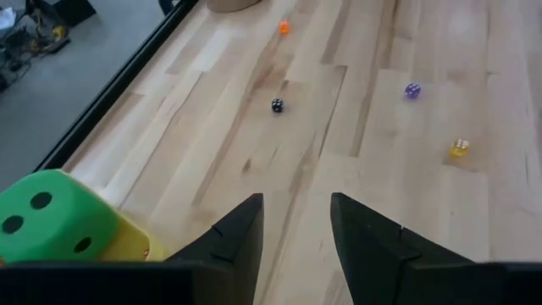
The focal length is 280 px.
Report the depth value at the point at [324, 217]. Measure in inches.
11.5 inches

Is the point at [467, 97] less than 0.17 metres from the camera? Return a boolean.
false

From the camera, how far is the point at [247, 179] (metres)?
0.334 metres

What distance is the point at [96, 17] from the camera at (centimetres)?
276.5 centimetres

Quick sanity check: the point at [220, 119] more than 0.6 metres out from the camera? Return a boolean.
false

